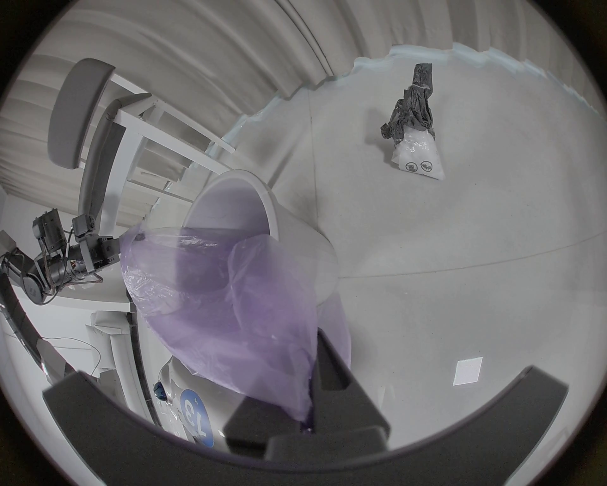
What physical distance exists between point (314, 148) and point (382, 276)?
1.244 ft

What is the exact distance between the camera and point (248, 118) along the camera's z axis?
67.0cm

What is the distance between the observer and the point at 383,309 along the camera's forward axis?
28.3 cm

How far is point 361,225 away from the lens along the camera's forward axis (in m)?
0.334

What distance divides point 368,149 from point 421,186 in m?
0.154

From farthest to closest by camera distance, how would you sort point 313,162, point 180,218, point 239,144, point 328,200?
point 180,218 > point 239,144 > point 313,162 > point 328,200

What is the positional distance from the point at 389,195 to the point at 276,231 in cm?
29.1

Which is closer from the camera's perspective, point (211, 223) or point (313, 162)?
point (211, 223)

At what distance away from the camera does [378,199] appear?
323 mm

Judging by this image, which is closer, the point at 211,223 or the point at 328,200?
the point at 211,223

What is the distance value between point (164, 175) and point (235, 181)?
4.044ft

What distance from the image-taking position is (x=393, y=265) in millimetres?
289

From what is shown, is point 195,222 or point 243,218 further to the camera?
point 243,218

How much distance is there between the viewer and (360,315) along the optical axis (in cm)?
30.3

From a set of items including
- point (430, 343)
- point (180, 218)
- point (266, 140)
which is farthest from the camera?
point (180, 218)

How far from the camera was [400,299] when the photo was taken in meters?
0.272

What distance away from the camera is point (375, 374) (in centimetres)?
26.2

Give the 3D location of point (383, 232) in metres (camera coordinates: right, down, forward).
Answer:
(0.164, -0.022, 0.308)

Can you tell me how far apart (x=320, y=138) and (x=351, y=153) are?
0.121 meters

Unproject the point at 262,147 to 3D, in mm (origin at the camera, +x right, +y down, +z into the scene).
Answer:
(-149, -358, 554)

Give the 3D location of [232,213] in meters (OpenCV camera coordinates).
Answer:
(-0.122, -0.051, 0.270)

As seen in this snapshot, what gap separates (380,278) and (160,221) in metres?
1.618

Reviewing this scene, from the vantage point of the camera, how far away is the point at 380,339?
0.274 meters
